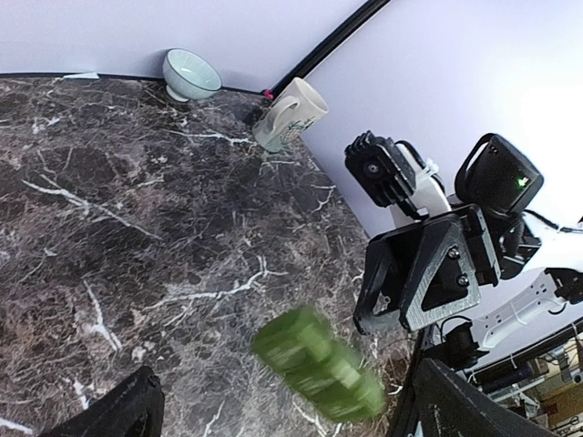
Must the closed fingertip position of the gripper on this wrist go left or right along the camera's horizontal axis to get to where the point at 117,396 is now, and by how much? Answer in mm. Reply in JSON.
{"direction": "left", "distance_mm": 49}

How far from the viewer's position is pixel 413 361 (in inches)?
22.50

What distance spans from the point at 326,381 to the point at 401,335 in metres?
0.53

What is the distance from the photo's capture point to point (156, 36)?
0.42 m

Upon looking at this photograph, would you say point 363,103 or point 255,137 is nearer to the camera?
point 255,137

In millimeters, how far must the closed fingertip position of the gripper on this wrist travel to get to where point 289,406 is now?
283

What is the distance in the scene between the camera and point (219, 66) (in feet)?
1.96

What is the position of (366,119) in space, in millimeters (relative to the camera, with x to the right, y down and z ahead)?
(215, -259, 764)

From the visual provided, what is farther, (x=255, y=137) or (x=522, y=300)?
(x=255, y=137)

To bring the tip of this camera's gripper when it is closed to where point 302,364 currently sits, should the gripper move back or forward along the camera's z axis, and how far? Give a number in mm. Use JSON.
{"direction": "forward", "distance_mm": 59}

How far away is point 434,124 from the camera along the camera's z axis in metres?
0.68

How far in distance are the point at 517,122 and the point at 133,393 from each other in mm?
819

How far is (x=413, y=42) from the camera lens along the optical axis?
64.9 centimetres

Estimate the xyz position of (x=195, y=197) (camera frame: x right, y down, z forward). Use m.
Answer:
(-0.118, -0.030, 0.406)

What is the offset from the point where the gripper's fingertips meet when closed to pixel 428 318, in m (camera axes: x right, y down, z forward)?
(0.083, 0.004, 0.073)

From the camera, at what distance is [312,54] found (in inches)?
29.97

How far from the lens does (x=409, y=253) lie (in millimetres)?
224

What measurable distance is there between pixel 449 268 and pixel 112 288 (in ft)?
0.94

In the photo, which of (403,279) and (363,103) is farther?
(363,103)

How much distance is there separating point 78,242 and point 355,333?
0.43 meters

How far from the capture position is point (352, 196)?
2.566 feet

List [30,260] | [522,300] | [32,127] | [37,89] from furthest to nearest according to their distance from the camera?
[522,300] > [37,89] > [32,127] > [30,260]

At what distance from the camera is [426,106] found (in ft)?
2.22

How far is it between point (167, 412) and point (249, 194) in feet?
1.13

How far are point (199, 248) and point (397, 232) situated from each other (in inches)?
9.24

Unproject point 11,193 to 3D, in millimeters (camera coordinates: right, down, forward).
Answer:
(-262, -25, 221)

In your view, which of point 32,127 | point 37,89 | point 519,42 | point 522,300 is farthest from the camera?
point 519,42
